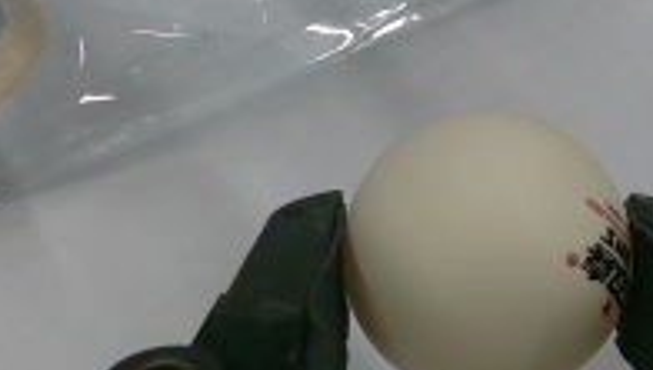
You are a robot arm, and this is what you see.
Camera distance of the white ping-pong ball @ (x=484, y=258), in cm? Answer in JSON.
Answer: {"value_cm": 7.4}
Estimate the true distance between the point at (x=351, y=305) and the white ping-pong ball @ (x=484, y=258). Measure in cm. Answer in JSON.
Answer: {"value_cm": 2.2}
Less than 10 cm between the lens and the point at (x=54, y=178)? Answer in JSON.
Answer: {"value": false}
